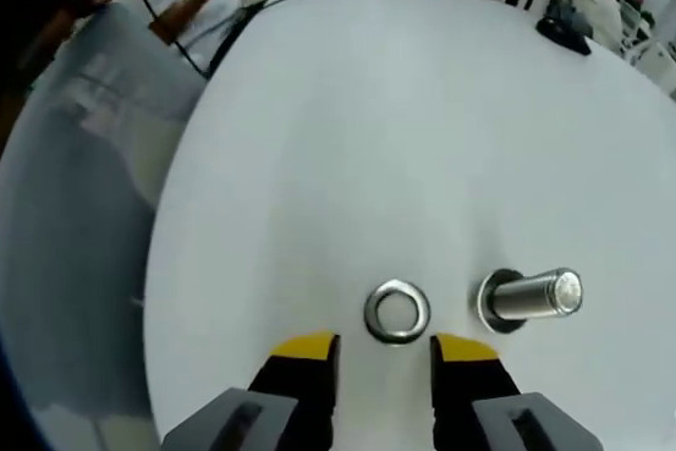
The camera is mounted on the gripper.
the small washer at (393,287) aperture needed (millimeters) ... 35
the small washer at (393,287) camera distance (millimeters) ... 138
